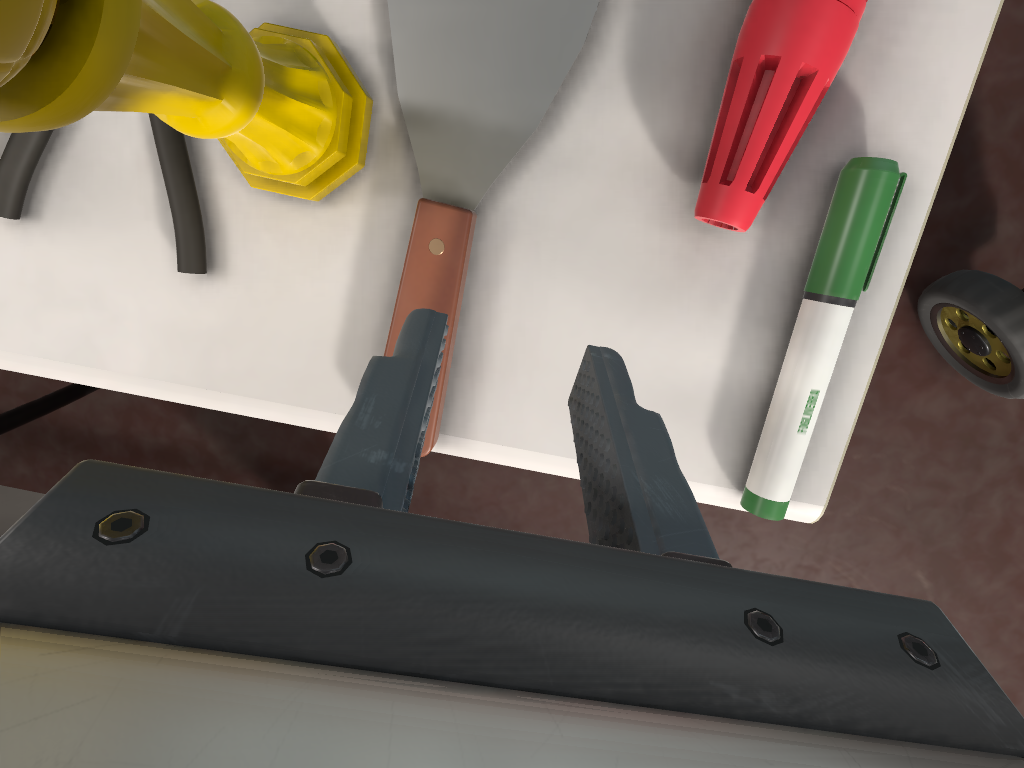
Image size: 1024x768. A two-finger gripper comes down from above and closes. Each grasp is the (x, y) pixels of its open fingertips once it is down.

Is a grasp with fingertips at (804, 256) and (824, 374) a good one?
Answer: No

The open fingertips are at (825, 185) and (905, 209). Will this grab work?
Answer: No

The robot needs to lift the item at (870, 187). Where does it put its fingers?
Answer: [[754, 339], [854, 357]]

